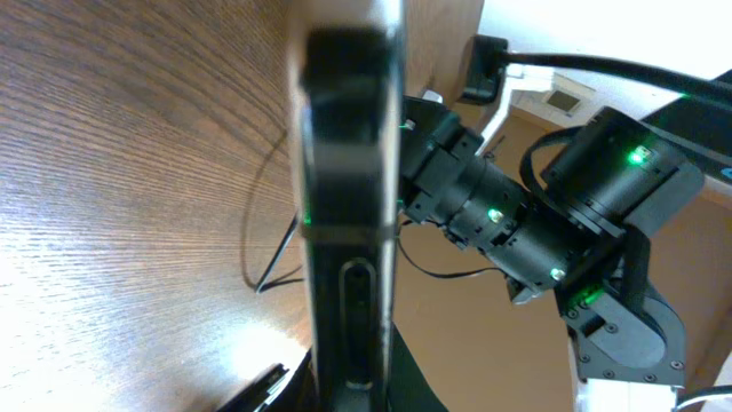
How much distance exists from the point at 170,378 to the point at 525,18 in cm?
71.4

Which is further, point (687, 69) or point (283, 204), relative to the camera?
point (687, 69)

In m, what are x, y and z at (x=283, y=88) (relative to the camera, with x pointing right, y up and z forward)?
(-0.052, 0.073, 0.228)

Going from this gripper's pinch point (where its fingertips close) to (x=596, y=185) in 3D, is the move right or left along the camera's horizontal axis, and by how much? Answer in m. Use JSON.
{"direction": "right", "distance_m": 0.141}

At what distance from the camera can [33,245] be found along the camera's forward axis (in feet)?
0.444

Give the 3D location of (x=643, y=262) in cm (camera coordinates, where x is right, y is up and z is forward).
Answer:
(16.8, -3.4, 22.4)

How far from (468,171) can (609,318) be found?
0.124m

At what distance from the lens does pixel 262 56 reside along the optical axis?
0.644ft

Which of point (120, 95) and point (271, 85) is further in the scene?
point (271, 85)

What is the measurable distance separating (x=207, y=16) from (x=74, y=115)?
0.211 ft

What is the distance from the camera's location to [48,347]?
0.544 ft

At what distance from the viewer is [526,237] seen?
9.71 inches

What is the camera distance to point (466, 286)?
36.77 inches

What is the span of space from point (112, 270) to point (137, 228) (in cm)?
2.4

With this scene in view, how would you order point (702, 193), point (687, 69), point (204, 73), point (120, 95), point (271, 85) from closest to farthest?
point (120, 95) < point (204, 73) < point (271, 85) < point (687, 69) < point (702, 193)

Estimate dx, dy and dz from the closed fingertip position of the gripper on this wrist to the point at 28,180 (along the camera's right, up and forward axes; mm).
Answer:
(-112, 43, 27)

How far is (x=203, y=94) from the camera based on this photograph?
172mm

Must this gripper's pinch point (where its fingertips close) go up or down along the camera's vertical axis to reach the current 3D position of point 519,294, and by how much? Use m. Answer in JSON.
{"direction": "down", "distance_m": 0.031}

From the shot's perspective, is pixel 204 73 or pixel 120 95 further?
pixel 204 73

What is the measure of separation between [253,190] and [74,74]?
144mm

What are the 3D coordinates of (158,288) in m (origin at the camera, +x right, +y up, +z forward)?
(-0.123, -0.048, 0.217)

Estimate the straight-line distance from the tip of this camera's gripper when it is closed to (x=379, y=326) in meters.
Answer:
0.043

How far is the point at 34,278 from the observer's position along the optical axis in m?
0.142

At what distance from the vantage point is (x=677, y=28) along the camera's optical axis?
1.614 feet

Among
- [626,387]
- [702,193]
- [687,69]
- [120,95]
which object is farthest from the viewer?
[702,193]

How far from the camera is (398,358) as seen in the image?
71 millimetres

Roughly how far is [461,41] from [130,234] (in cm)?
61.9
